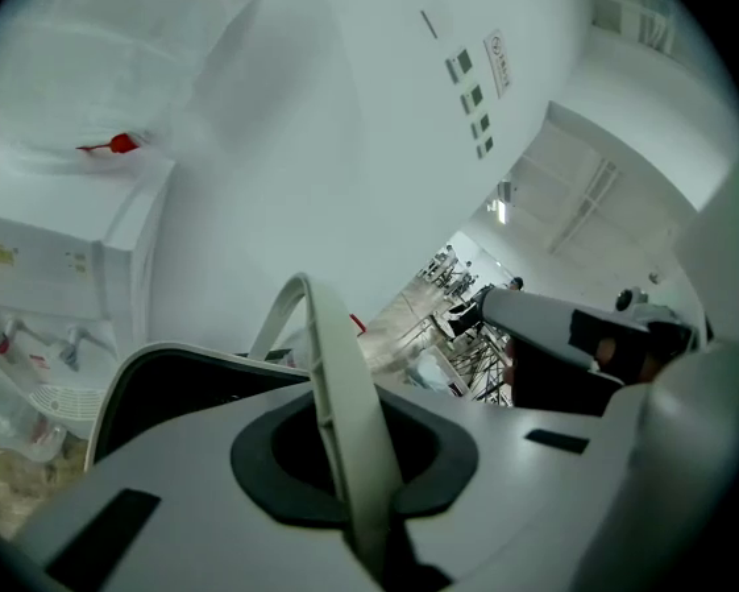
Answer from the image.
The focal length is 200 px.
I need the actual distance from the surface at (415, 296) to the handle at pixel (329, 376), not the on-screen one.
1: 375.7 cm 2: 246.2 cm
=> 1
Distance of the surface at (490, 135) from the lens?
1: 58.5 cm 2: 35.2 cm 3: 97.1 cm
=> 1
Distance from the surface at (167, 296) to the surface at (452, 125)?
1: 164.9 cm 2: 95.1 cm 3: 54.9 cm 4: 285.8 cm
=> 2
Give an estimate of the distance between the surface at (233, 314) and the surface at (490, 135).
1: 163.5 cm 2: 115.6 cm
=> 2
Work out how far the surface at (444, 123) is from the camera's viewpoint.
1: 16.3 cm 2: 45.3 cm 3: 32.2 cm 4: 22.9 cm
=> 2
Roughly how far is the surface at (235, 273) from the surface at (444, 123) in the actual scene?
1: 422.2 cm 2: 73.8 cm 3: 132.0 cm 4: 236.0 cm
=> 2
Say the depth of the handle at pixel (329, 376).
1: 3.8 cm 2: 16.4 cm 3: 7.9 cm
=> 3
